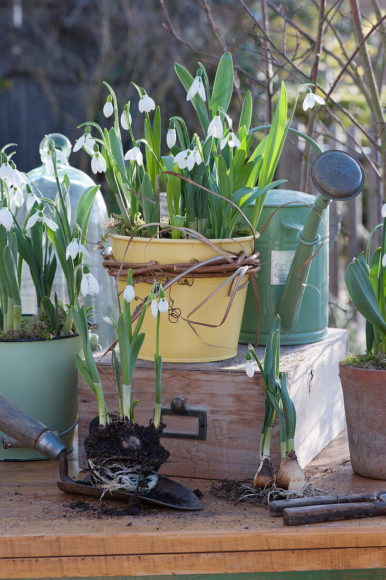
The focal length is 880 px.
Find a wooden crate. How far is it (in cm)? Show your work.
Location: (231, 407)
Endpoints: (80, 424), (340, 396)
Apparent size = sqrt((340 - 80)^2 + (424 - 396)^2) = 262 px
Actual size ≈ 29.7 cm
Depth = focal length * actual size / apparent size = 880 * 29.7 / 262 = 99.8 cm
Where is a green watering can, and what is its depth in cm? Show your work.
Location: (297, 253)
Endpoints: (264, 343), (334, 150)
Apparent size = sqrt((334 - 264)^2 + (343 - 150)^2) = 205 px
Actual size ≈ 25.4 cm
Depth = focal length * actual size / apparent size = 880 * 25.4 / 205 = 109.0 cm
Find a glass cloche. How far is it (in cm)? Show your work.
Location: (92, 235)
Endpoints: (54, 133), (103, 345)
Apparent size = sqrt((103 - 54)^2 + (345 - 133)^2) = 218 px
Actual size ≈ 30.3 cm
Depth = focal length * actual size / apparent size = 880 * 30.3 / 218 = 122.3 cm
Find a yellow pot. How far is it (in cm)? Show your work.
Location: (187, 300)
Endpoints: (155, 239), (218, 359)
Apparent size = sqrt((218 - 155)^2 + (359 - 239)^2) = 136 px
Actual size ≈ 15.4 cm
Depth = focal length * actual size / apparent size = 880 * 15.4 / 136 = 99.6 cm
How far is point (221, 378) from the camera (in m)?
0.98
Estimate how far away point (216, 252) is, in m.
0.98
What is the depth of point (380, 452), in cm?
96.4
